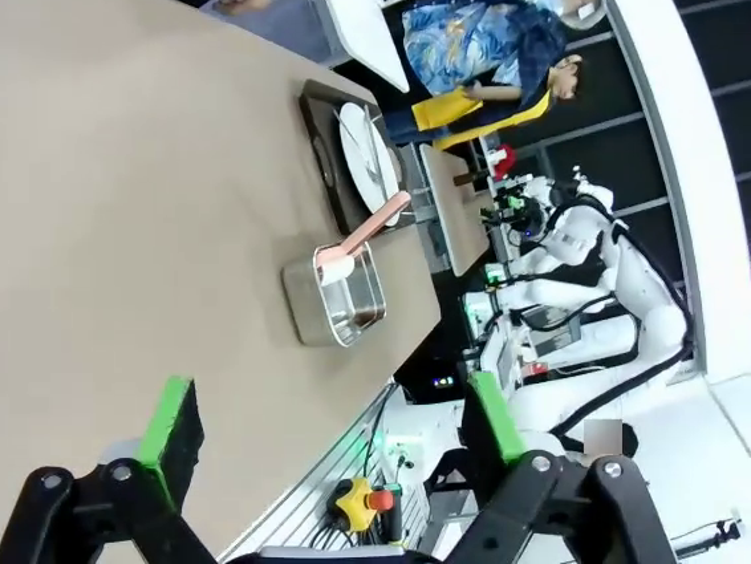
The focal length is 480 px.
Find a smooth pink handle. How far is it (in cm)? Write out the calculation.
Position in the image: (398, 202)
Opposite edges: (347, 251), (405, 193)
Size in the image = √((405 - 347)² + (251 - 193)²) = 82 px
Actual size ≈ 10.5 cm
Depth = focal length × actual size / size in the image = 480 × 10.5 / 82 = 61.5 cm
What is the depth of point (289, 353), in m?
0.559
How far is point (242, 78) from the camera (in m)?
0.626
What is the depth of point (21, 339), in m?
0.280
